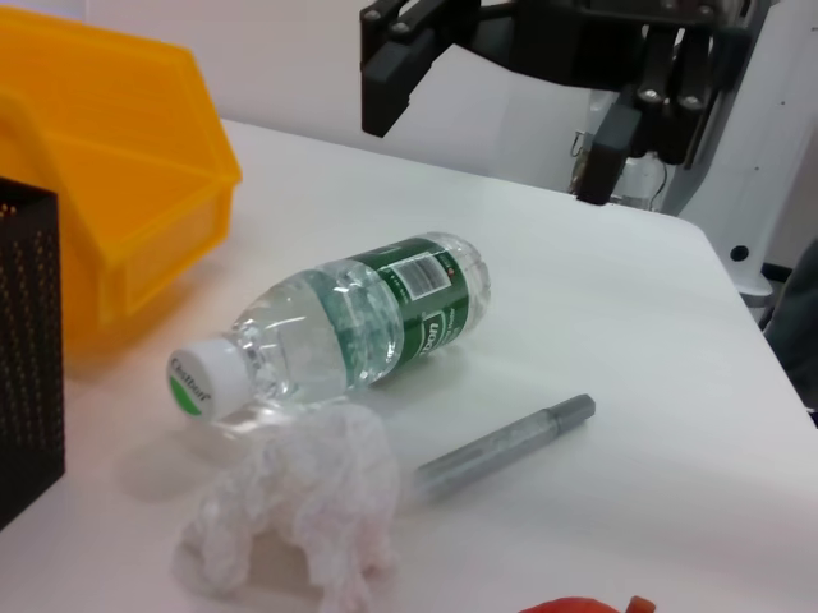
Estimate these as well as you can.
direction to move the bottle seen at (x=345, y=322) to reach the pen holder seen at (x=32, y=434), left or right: left
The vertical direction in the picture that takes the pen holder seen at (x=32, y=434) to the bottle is up.
